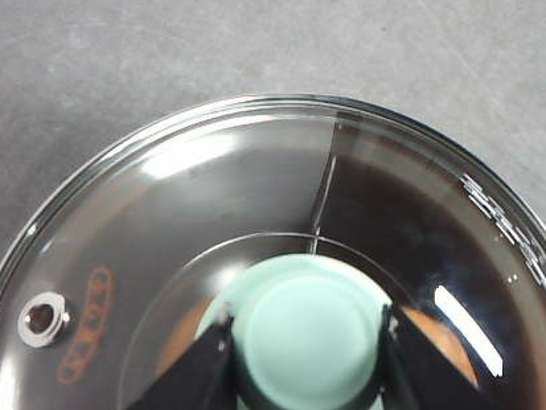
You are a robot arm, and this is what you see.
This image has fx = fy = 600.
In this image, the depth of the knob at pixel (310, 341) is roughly 11.3 cm.
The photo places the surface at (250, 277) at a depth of 12.3 cm.
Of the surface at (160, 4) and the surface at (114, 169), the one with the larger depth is the surface at (160, 4).
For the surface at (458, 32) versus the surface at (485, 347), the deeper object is the surface at (458, 32).
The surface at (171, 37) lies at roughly 36.8 cm from the camera.
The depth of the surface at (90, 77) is 35.8 cm.
